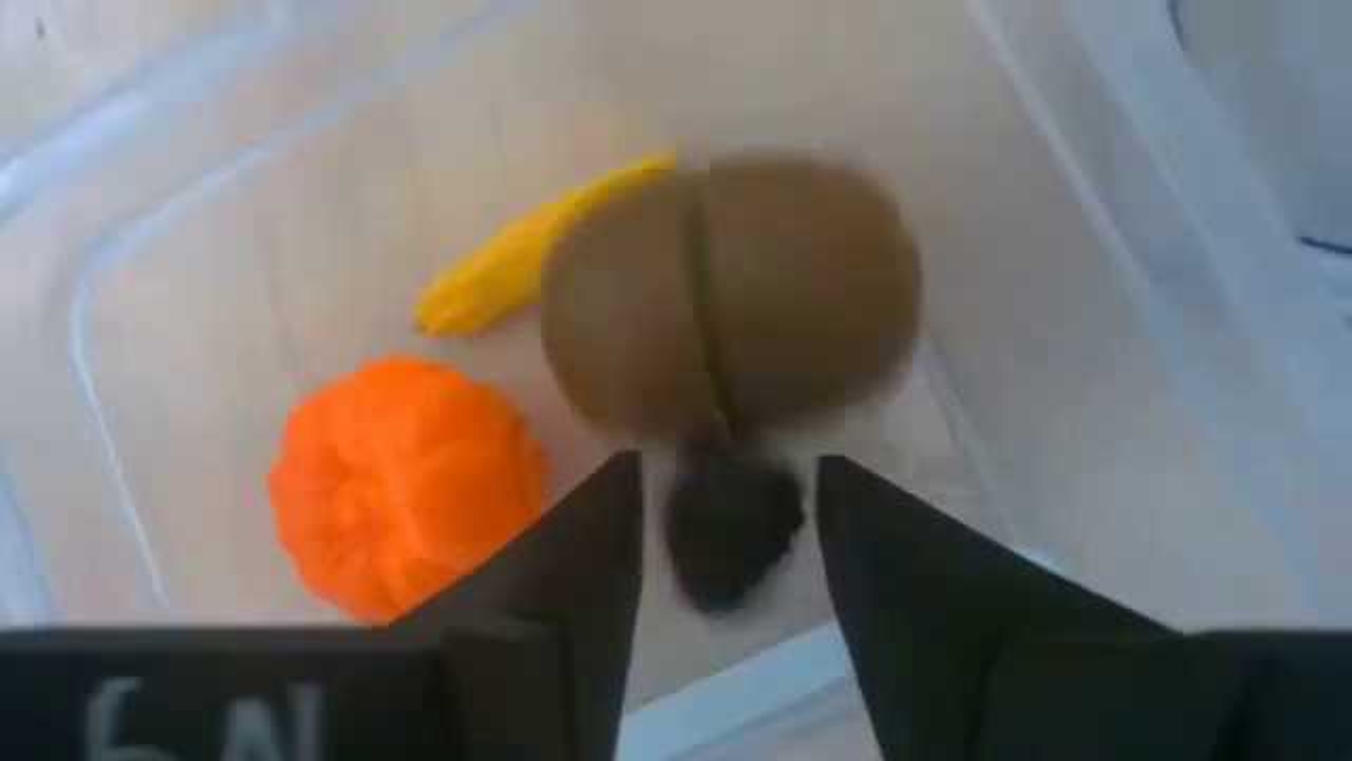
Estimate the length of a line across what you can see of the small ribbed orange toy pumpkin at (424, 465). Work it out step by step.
Actual size ≈ 4.7 cm
Edge pixels: (283, 547), (516, 412)
Size in pixels = √((516 - 283)² + (547 - 412)²) = 269 px
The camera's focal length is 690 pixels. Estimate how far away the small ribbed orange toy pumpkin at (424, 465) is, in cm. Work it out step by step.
Depth = focal length · actual size / size in pixels = 690 · 4.7 / 269 = 12.1 cm
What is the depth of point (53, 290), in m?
0.175
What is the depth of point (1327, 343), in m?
0.130
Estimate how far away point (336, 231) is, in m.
0.164
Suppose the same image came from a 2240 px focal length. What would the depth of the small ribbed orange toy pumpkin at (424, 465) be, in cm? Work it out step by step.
Depth = focal length · actual size / size in pixels = 2240 · 4.7 / 269 = 39.1 cm
